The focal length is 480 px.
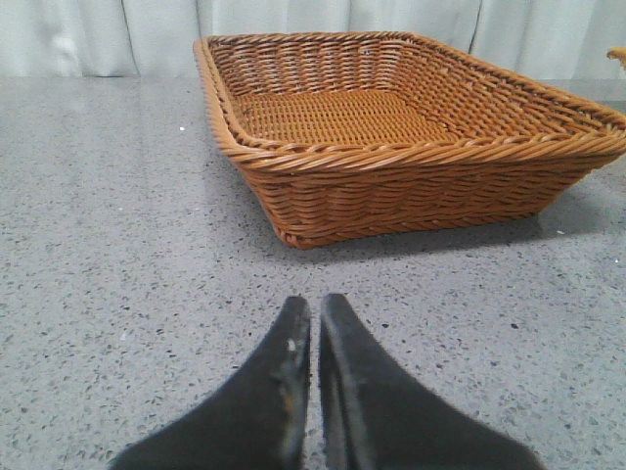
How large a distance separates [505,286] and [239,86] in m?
0.344

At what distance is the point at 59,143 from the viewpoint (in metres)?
0.399

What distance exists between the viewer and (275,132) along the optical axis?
0.405m

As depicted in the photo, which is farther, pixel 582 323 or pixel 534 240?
pixel 534 240

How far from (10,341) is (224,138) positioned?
125 millimetres

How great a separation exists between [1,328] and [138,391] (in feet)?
0.247

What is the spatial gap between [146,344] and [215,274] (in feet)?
0.177

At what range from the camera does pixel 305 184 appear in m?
0.230

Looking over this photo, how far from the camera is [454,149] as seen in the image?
9.07 inches

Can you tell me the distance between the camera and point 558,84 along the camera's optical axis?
0.659 m

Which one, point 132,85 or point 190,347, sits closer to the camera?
point 190,347

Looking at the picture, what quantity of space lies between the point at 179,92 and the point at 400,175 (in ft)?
1.266

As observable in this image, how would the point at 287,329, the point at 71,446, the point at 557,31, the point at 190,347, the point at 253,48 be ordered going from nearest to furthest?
the point at 287,329 → the point at 71,446 → the point at 190,347 → the point at 253,48 → the point at 557,31

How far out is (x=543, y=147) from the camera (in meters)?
0.241

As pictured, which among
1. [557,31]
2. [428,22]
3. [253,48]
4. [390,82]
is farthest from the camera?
[557,31]

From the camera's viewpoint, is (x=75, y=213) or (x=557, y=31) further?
(x=557, y=31)

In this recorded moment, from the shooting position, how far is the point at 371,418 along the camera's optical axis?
61mm

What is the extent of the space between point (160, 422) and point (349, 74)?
43.0 centimetres

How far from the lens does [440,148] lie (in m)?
0.230

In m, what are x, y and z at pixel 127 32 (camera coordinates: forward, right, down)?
(0.571, -0.218, -0.214)

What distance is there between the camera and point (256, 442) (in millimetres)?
55

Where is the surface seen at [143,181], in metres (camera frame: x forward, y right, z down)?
(0.341, -0.120, -0.024)

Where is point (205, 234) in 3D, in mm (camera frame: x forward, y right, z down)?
(282, -63, 11)
